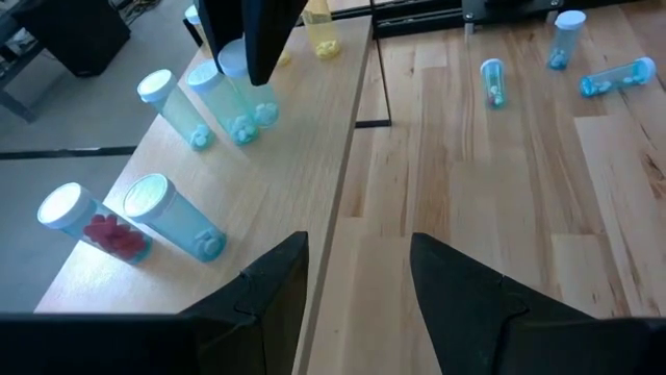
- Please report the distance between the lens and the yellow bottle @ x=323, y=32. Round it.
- 29 cm
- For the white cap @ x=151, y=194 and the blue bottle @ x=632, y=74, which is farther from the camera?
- the blue bottle
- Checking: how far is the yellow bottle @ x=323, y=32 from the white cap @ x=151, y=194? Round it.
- 20 cm
